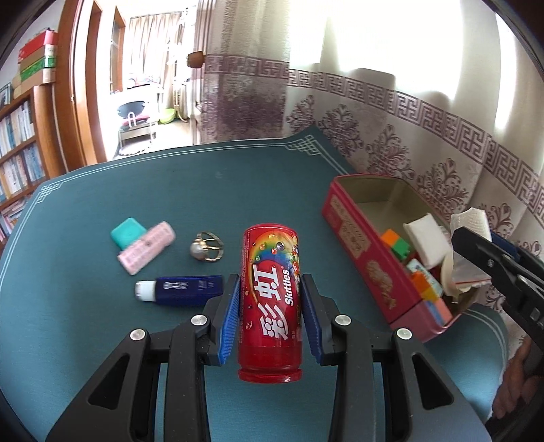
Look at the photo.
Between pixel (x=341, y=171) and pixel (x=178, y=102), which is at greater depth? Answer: Pixel (x=178, y=102)
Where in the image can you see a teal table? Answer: (x=204, y=190)
